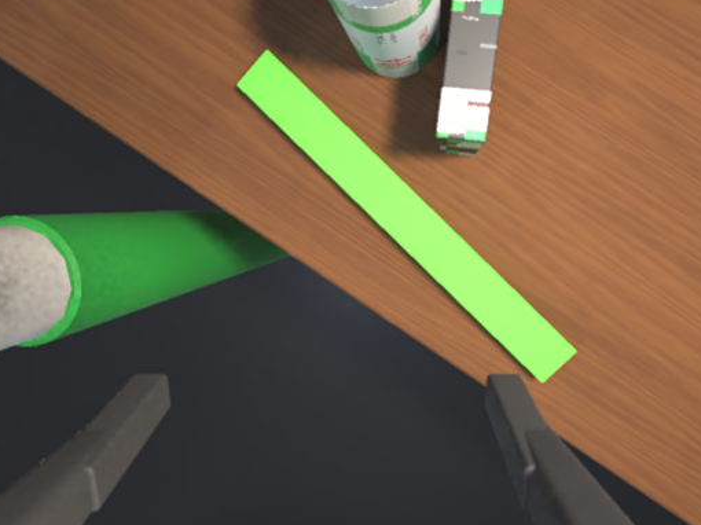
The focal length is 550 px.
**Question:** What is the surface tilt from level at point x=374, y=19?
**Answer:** 90 deg.

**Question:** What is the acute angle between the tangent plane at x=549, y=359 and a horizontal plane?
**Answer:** 0 deg.

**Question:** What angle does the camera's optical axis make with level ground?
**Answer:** 79 deg.

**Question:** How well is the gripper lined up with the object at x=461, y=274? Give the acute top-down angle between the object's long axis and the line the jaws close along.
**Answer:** 44 deg.

